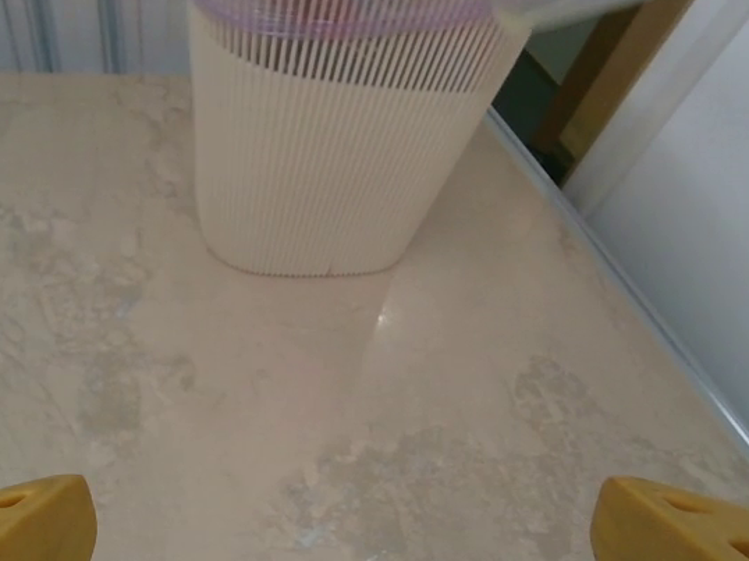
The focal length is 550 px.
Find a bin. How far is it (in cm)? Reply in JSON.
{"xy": [347, 88], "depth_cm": 32.7}
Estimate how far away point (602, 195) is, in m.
0.711
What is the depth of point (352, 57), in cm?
30.8
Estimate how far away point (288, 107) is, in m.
0.339
